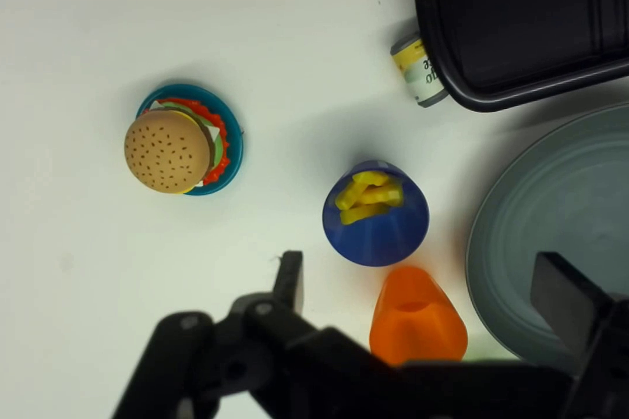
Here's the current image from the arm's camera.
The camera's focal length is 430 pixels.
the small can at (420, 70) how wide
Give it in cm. about 2.2 centimetres
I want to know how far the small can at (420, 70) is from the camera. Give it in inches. about 12.7 inches
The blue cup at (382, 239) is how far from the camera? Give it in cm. about 35.6 centimetres
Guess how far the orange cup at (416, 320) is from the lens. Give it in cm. about 41.8 centimetres
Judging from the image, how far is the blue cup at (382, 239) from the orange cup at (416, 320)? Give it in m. about 0.112 metres
